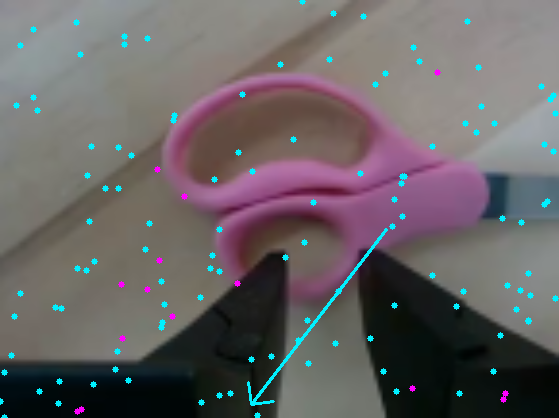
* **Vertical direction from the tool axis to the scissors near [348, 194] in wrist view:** up
